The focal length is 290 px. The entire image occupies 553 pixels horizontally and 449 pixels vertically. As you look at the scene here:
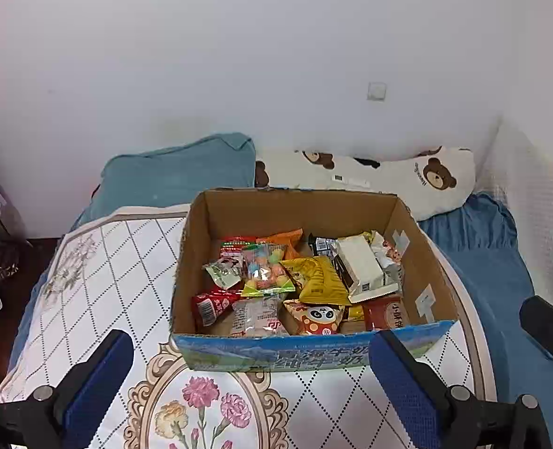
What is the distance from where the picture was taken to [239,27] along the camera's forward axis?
2.929 feet

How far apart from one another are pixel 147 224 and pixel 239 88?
0.784 m

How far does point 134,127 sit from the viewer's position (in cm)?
113.0

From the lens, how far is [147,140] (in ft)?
3.879

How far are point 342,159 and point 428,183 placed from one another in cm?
39.1

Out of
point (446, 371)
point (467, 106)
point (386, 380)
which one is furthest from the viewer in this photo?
point (467, 106)

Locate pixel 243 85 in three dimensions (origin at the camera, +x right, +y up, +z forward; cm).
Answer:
(-12.2, 55.7, 105.8)

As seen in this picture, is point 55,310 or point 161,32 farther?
point 161,32

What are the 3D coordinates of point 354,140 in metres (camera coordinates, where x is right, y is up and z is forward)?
(0.351, 0.376, 1.230)

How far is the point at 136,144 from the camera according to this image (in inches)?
46.81

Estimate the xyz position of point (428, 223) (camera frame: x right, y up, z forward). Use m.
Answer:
(0.634, 0.015, 1.087)

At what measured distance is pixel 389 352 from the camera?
0.297 ft

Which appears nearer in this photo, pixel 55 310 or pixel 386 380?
pixel 386 380

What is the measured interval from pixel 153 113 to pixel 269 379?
3.770ft

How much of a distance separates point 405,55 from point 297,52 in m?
0.448

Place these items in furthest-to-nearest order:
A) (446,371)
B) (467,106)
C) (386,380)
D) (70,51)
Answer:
(467,106), (70,51), (446,371), (386,380)

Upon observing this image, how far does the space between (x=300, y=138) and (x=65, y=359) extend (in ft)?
3.797

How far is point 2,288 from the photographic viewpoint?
47.92 inches

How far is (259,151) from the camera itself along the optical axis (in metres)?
1.230

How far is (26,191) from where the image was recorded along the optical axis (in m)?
1.278

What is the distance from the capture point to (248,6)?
0.837 meters

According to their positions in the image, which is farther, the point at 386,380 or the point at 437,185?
the point at 437,185

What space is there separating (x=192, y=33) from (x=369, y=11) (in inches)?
26.62
